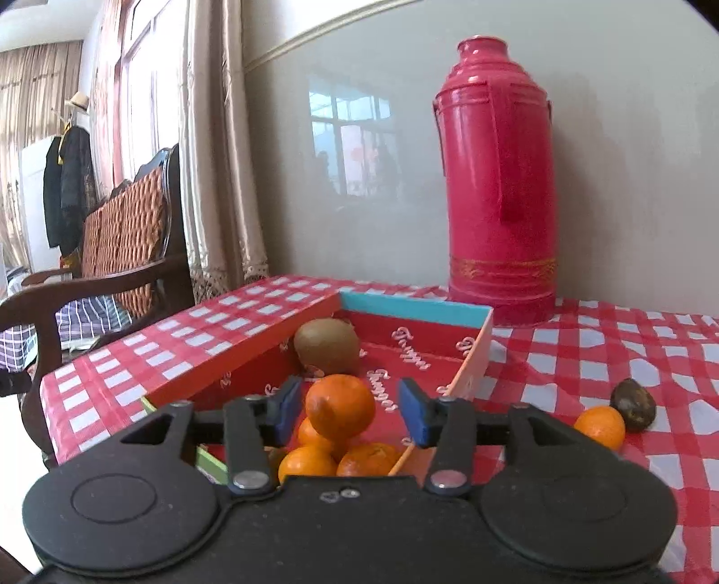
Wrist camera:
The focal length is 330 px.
From the camera, how far is the surface at (x=96, y=230)? Use m. Round it. Format: JSON
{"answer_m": 1.39}
Who's closer to the camera, the surface at (x=600, y=143) or the surface at (x=197, y=42)? Format: JSON
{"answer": "surface at (x=600, y=143)"}
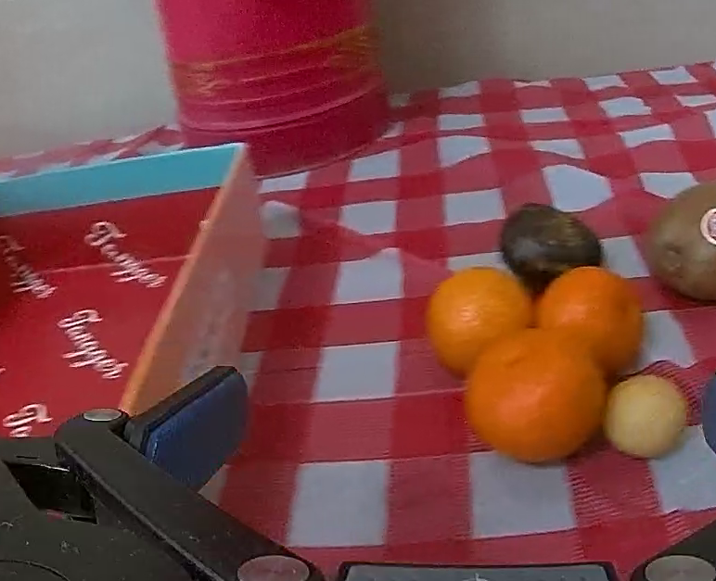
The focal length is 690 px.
From the camera, how far is the red open box at (x=42, y=298)? Use m. Round it. Format: JSON
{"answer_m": 0.34}
Who's closer to the camera, the small pale fruit at (x=646, y=415) or the dark fruit at (x=551, y=245)? Format: JSON
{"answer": "small pale fruit"}
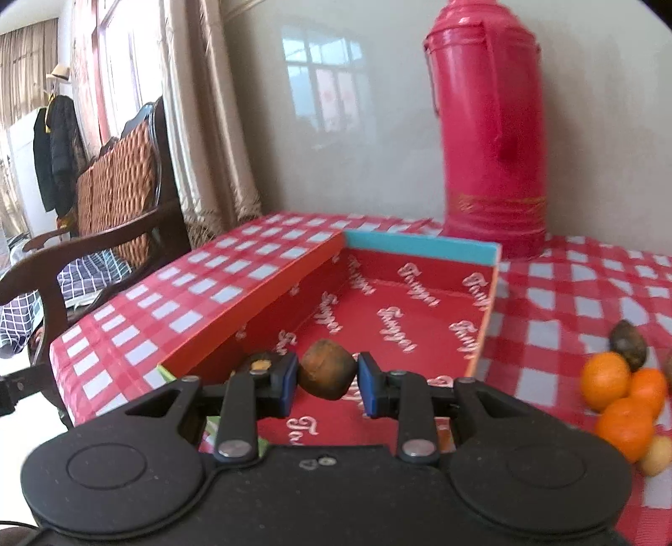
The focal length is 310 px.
From the camera, how far is the surface at (x=269, y=62)? Use m. Round it. Format: JSON
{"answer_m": 0.55}
Who's closer to the camera, the box at (x=422, y=246) or the chair at (x=105, y=219)? Format: JSON
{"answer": "box"}
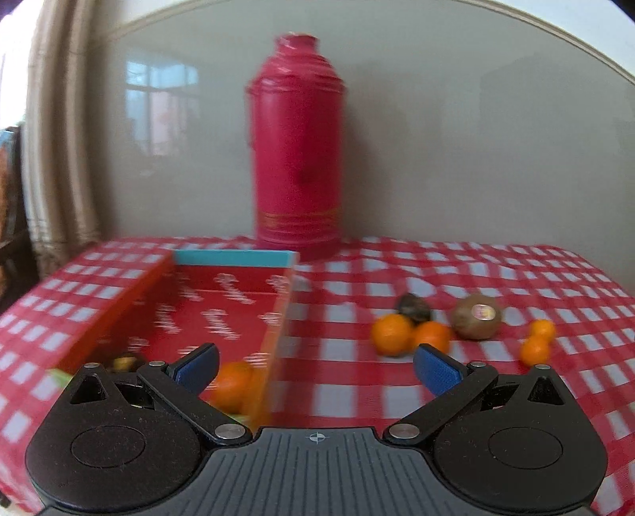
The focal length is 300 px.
From the camera, how far is the kiwi at (x=476, y=322)? Use m. Round it. Format: JSON
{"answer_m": 0.26}
Who's closer to the camera, the tall pink thermos at (x=298, y=143) or the surface at (x=430, y=223)? Format: JSON
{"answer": "tall pink thermos at (x=298, y=143)"}
